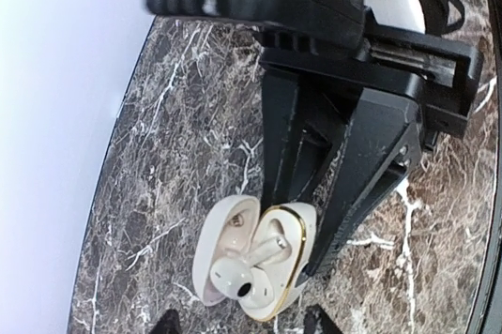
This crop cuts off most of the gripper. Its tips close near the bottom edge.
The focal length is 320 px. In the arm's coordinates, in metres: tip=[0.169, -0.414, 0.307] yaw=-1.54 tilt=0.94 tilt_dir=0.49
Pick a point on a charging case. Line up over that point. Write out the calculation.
Charging case: at (289, 246)
Spot straight below the gripper: (284, 311)
Error right in the picture ≈ 0.007 m
Error up in the picture ≈ 0.027 m
Picture right, in the arm's axes = (cos(yaw), sin(yaw)) = (cos(-1.54), sin(-1.54)) = (0.031, -1.000)
Picture up, in the arm's axes = (-sin(yaw), cos(yaw)) = (1.000, 0.031)
Move = error right · picture right + error up · picture up = 0.007 · (0.031, -1.000) + 0.027 · (1.000, 0.031) = (0.027, -0.006) m
Target = tip + move = (0.169, -0.414) + (0.027, -0.006) = (0.196, -0.420) m
Length of the move = √(0.027² + (-0.006)²) = 0.028 m
Already lined up (within 0.02 m)? 0.028 ≥ 0.02, so no
